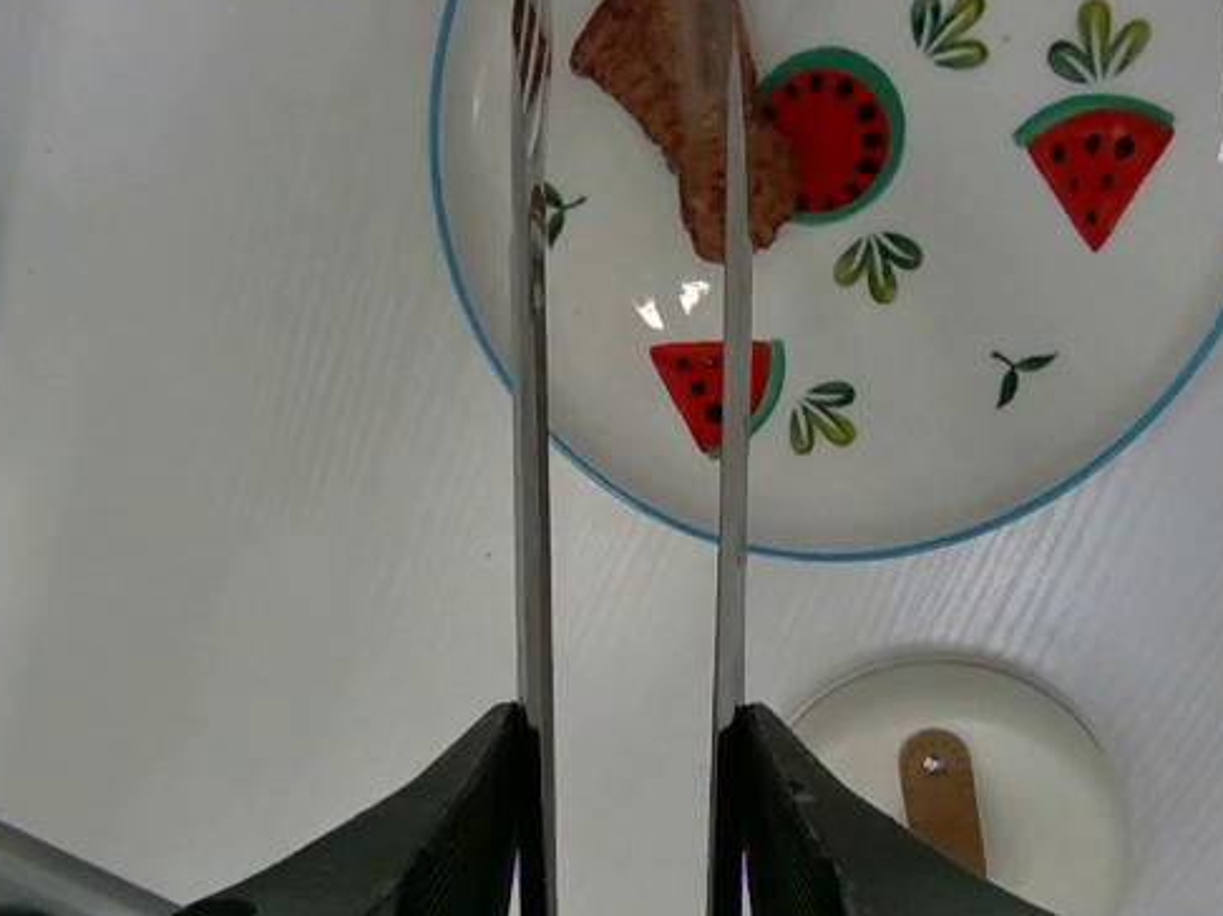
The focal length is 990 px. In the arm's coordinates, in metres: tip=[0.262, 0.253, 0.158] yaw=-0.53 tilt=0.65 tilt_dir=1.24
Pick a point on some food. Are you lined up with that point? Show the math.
Food: at (627, 49)
Where the gripper would land if lowered straight down: (704, 539)
Offset right in the image ≈ -0.021 m
Offset up in the image ≈ 0.128 m
Image right, in the arm's axes = (cos(yaw), sin(yaw)) = (cos(-0.53), sin(-0.53)) = (0.863, -0.506)
Image up, in the arm's axes = (-sin(yaw), cos(yaw)) = (0.506, 0.863)
Move = offset right × image right + offset up × image up = -0.021 × (0.863, -0.506) + 0.128 × (0.506, 0.863) = (0.047, 0.121) m
Target = tip + move = (0.262, 0.253) + (0.047, 0.121) = (0.309, 0.374) m
Distance to move = √(0.047² + 0.121²) = 0.130 m
Lined up (within 0.02 m)? 0.130 ≥ 0.02, so no
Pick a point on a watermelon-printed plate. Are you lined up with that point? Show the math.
Watermelon-printed plate: at (1045, 159)
Where the gripper would land if lowered straight down: (704, 539)
Offset right in the image ≈ 0.083 m
Offset up in the image ≈ 0.102 m
Image right, in the arm's axes = (cos(yaw), sin(yaw)) = (cos(-0.53), sin(-0.53)) = (0.863, -0.506)
Image up, in the arm's axes = (-sin(yaw), cos(yaw)) = (0.506, 0.863)
Move = offset right × image right + offset up × image up = 0.083 × (0.863, -0.506) + 0.102 × (0.506, 0.863) = (0.123, 0.046) m
Target = tip + move = (0.262, 0.253) + (0.123, 0.046) = (0.385, 0.299) m
Distance to move = √(0.123² + 0.046²) = 0.131 m
Lined up (within 0.02 m)? 0.131 ≥ 0.02, so no
